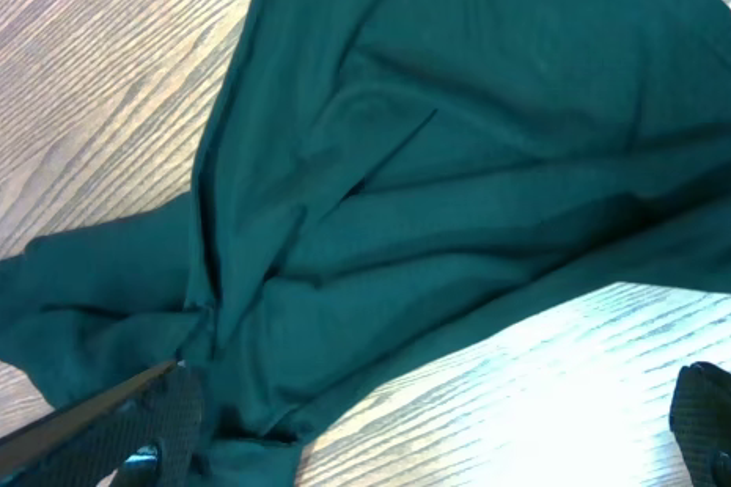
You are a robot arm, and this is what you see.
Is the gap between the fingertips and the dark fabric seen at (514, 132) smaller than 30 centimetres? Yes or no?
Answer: yes
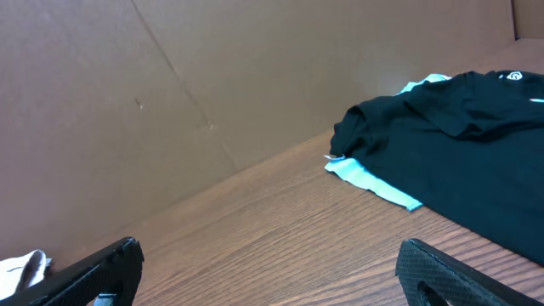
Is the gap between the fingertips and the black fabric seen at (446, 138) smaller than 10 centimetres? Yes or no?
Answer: no
